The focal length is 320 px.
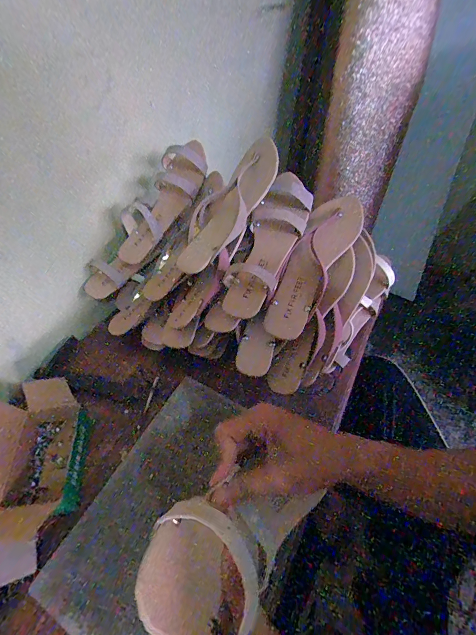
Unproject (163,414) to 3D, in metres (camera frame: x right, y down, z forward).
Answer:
(-0.108, 0.141, 0.460)

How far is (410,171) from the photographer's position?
14.37 inches

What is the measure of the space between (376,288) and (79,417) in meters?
0.496

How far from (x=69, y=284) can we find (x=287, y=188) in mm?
372

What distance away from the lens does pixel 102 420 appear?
1.469 ft

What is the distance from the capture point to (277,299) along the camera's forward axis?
0.442m

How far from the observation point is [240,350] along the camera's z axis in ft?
1.526

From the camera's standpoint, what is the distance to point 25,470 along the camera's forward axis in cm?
39.4

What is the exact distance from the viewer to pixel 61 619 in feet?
1.048

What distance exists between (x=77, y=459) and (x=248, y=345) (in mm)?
273

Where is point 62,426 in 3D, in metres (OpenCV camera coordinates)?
(-0.245, 0.152, 0.442)

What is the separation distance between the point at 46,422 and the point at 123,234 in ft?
0.985

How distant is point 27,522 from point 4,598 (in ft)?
0.213

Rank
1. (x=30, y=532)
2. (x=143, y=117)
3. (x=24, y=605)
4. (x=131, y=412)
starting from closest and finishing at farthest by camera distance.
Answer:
(x=24, y=605), (x=30, y=532), (x=131, y=412), (x=143, y=117)

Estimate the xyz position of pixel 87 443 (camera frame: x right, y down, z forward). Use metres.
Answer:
(-0.205, 0.171, 0.431)

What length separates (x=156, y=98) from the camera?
0.479 metres

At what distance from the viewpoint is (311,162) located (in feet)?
1.421

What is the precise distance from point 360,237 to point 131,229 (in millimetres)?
355

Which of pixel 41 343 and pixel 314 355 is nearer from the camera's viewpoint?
pixel 314 355

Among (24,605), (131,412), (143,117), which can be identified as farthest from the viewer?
(143,117)

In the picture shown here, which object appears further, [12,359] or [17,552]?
[12,359]

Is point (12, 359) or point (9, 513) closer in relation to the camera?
point (9, 513)

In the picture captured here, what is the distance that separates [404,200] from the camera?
0.406 meters
